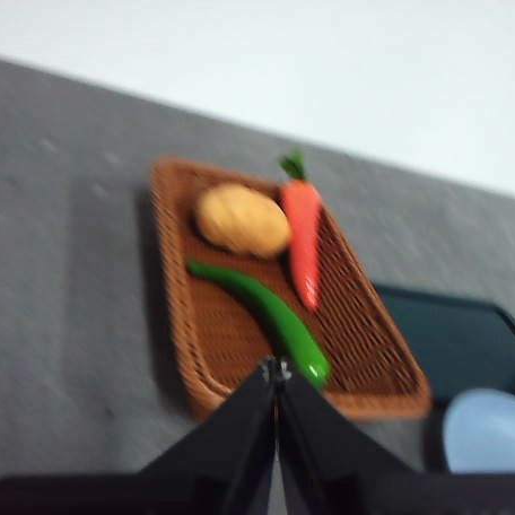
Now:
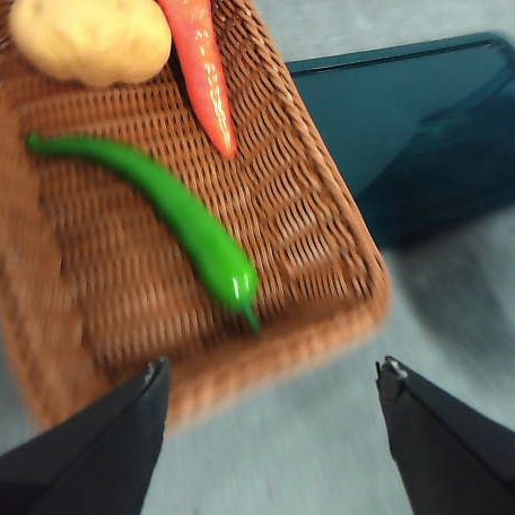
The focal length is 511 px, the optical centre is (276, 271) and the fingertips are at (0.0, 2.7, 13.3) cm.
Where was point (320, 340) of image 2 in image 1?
[378, 403]
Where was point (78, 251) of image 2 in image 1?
[207, 330]
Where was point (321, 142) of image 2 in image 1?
[381, 304]
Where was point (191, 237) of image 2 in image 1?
[285, 335]
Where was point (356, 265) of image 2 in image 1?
[403, 375]
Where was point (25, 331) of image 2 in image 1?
[192, 332]
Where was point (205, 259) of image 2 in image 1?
[294, 350]
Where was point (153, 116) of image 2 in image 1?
[266, 279]
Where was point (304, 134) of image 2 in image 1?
[371, 298]
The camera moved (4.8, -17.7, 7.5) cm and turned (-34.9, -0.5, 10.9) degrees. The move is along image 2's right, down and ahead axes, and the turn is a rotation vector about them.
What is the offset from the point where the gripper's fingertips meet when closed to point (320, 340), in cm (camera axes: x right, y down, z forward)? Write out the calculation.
Match in image 1: (378, 403)
Lens distortion: small
Without the rotation = (378, 403) rotated by (34.9, 0.5, -10.9) degrees = (380, 59)
Parallax in y = 59 - 340 = -281 px
Pixels from centre = 59 - 271 = -212 px
Depth = (focal length · move down - pixels from centre · move ahead) / parallax = (511 · (-17.7) - (-212) · 7.5) / (-281) = (-9044.7 - (-1590)) / (-281) = -7454.7 / (-281) = 26.5 cm
Right of the camera = (x - centre x) · depth / focal length = (320 - 276) · 26.5 / 511 = 2.3 cm
Down from the camera = (y - centre y) · depth / focal length = (340 - 271) · 26.5 / 511 = 3.6 cm
From the fingertips = (right, down, depth) - fingertips = (2.3, 3.6, 26.5) - (0.0, 2.7, 13.3) = (2.3, 0.9, 13.2) cm
Between the fingers? no
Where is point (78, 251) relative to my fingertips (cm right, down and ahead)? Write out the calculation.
Match in image 1: (207, 330)
Lens distortion: small
Without the rotation = (207, 330) rotated by (34.9, 0.5, -10.9) degrees = (185, 12)
Parallax in y = 12 - 251 = -239 px
Pixels from centre = 12 - 271 = -259 px
Depth = (focal length · move down - pixels from centre · move ahead) / parallax = (511 · (-17.7) - (-259) · 7.5) / (-239) = (-9044.7 - (-1942.5)) / (-239) = -7102.2 / (-239) = 29.7 cm
Right of the camera = (x - centre x) · depth / focal length = (78 - 276) · 29.7 / 511 = -11.5 cm
Down from the camera = (y - centre y) · depth / focal length = (251 - 271) · 29.7 / 511 = -1.2 cm
From the fingertips = (right, down, depth) - fingertips = (-11.5, -1.2, 29.7) - (0.0, 2.7, 13.3) = (-11.5, -3.9, 16.4) cm
Between the fingers? no
